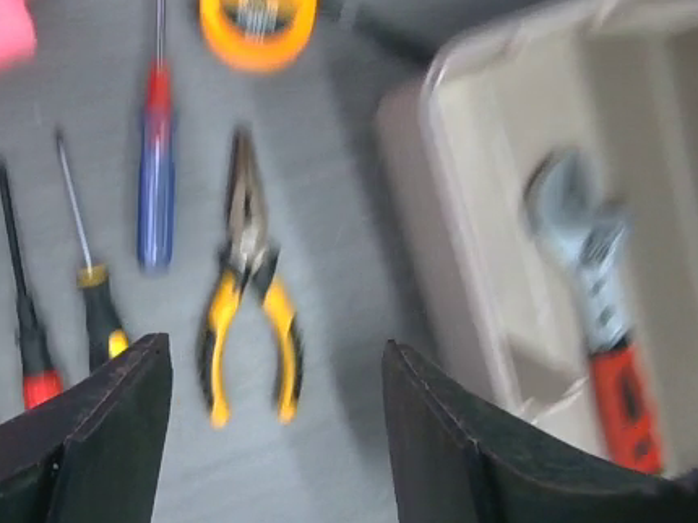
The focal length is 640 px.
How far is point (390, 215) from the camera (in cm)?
37.0
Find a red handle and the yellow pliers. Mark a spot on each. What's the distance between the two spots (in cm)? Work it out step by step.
Red handle: pixel (620, 395), depth ~ 40.3 cm
Yellow pliers: pixel (245, 263), depth ~ 34.9 cm
Difference in the image plane ~ 25.0 cm
Depth difference = 40.3 - 34.9 = 5.4 cm
Straight-line distance = sqrt(difference in the image plane**2 + depth difference**2) = sqrt(25.0**2 + 5.4**2) = 25.6 cm
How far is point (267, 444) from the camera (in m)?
0.38
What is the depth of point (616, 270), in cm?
39.5
